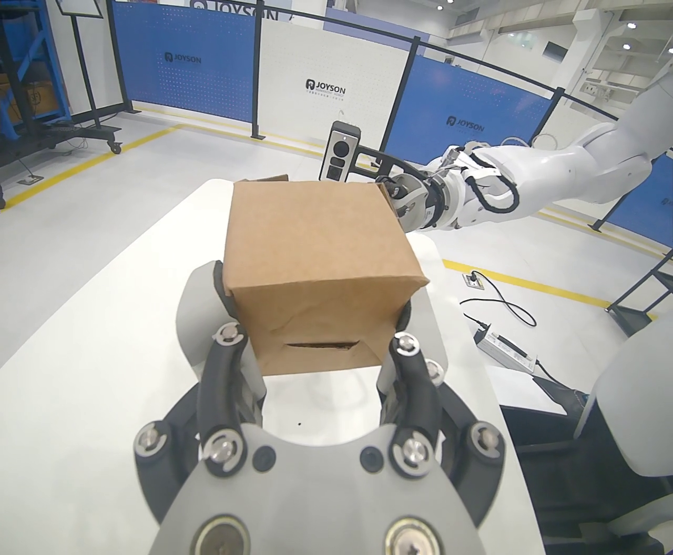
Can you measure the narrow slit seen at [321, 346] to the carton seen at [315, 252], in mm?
49 millimetres

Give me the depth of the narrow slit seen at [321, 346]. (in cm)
12.4 centimetres

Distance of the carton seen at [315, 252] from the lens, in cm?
10.3 centimetres

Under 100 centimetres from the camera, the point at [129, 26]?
Nope

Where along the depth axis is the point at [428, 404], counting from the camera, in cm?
6.9 centimetres

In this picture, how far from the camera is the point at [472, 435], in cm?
6.9 centimetres

